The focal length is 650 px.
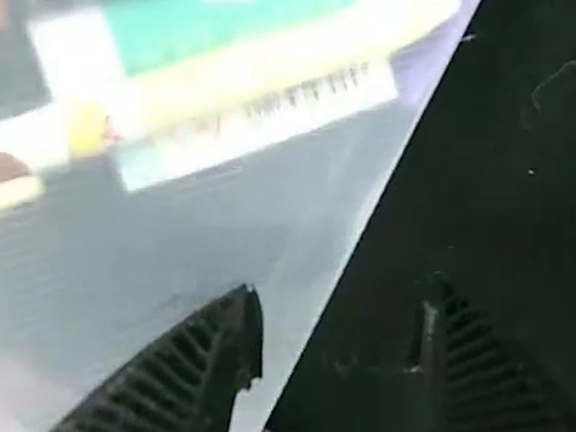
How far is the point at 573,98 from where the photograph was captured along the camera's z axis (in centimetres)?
17.2

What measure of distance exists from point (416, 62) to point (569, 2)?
1.68 inches

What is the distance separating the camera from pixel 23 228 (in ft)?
0.487

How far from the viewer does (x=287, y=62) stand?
0.149m

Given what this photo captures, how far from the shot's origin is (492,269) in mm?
194

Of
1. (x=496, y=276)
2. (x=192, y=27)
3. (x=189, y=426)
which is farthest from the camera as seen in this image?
(x=496, y=276)

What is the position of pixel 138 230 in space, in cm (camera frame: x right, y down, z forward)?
(-3.6, 0.3, 15.8)

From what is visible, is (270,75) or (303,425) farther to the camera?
(303,425)

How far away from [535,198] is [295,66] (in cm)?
8.2

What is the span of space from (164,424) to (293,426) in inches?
5.34

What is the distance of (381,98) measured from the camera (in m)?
0.160

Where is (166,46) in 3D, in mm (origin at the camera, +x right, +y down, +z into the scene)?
(-26, -37, 142)

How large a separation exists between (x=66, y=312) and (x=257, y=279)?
47 millimetres

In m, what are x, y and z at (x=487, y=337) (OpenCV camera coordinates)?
(0.034, 0.021, 0.110)

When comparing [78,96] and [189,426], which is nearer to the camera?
[189,426]

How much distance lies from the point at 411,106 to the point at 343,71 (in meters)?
0.024

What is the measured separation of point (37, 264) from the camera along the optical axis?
0.153 meters

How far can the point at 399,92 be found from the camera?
16.0 centimetres

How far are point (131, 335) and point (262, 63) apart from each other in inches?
2.99

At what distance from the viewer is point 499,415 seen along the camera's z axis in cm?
9.4

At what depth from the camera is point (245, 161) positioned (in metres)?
0.155

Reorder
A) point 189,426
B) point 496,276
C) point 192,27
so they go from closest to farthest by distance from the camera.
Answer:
point 189,426, point 192,27, point 496,276

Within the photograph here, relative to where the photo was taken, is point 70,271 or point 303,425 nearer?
point 70,271
